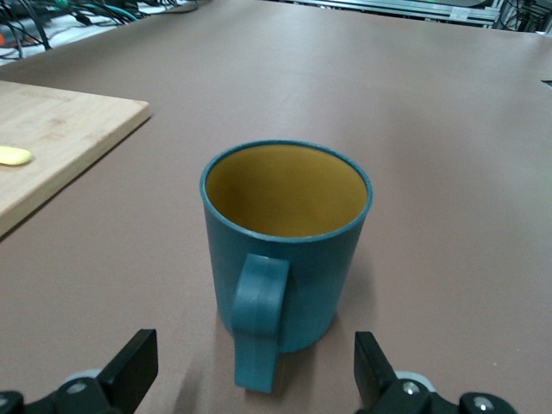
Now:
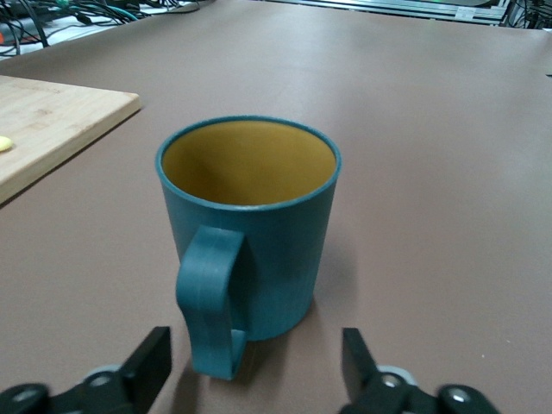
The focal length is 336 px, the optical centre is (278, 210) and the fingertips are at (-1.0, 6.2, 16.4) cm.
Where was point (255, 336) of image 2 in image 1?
[286, 349]
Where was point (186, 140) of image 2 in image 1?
[224, 165]
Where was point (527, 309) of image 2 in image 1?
[532, 317]
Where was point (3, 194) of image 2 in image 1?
[28, 207]
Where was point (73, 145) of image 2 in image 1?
[90, 156]
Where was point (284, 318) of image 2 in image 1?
[312, 331]
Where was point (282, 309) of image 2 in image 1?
[311, 323]
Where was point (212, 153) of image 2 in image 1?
[244, 176]
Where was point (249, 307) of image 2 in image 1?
[284, 324]
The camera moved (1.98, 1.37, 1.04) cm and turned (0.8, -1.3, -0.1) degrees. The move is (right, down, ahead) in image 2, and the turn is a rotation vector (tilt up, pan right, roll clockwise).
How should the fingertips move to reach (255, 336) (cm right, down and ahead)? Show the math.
Match in image 1: (286, 349)
Lens distortion: small
With the camera's turn undone = (286, 349) rotated by (-0.8, 1.3, 0.1) degrees = (293, 355)
Parallax in x = 293 - 255 = 38 px
Pixels from centre = 293 - 278 = 15 px
Depth = (focal length * move right - pixels from centre * move ahead) / parallax = (336 * 1.98 - 15 * 1.04) / 38 = (665.28 - 15.6) / 38 = 649.68 / 38 = 17.1 cm
Right of the camera = (x - centre x) * depth / focal length = (255 - 278) * 17.1 / 336 = -1.2 cm
Down from the camera = (y - centre y) * depth / focal length = (336 - 210) * 17.1 / 336 = 6.4 cm
From the fingertips = (right, down, depth) - fingertips = (-1.2, 6.4, 17.1) - (-1.0, 6.2, 16.4) = (-0.2, 0.2, 0.7) cm
Between the fingers? maybe
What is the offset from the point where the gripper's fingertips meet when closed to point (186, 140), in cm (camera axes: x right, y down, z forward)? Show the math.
Match in image 1: (224, 165)
Lens distortion: small
With the camera's turn undone = (224, 165) rotated by (-0.8, 1.3, 0.1) degrees = (232, 170)
Parallax in x = 232 - 186 = 46 px
Pixels from centre = 232 - 278 = -46 px
Depth = (focal length * move right - pixels from centre * move ahead) / parallax = (336 * 1.98 - (-46) * 1.04) / 46 = (665.28 - (-47.84)) / 46 = 713.12 / 46 = 15.5 cm
Right of the camera = (x - centre x) * depth / focal length = (186 - 278) * 15.5 / 336 = -4.2 cm
Down from the camera = (y - centre y) * depth / focal length = (140 - 210) * 15.5 / 336 = -3.2 cm
From the fingertips = (right, down, depth) - fingertips = (-4.2, -3.2, 15.5) - (-1.0, 6.2, 16.4) = (-3.2, -9.4, -0.9) cm
Between the fingers? no
